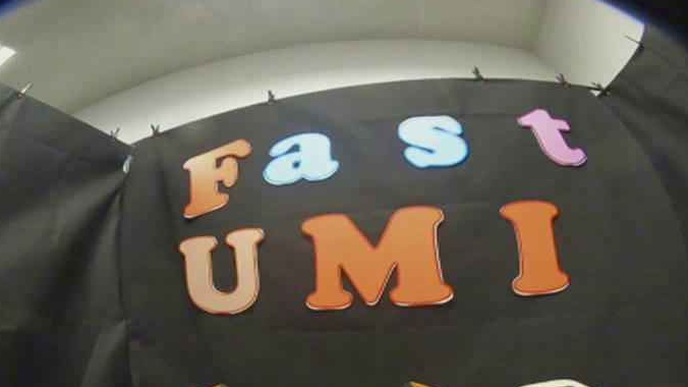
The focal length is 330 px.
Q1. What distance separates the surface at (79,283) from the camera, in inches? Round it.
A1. 33 inches

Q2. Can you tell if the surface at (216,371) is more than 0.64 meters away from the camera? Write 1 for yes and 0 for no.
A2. 1

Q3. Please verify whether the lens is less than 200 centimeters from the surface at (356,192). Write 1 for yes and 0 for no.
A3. 1

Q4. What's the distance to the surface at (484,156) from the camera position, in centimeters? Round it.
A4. 89 centimeters

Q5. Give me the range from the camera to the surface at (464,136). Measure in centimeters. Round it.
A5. 93 centimeters

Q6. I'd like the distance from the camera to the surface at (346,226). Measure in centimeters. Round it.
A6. 89 centimeters

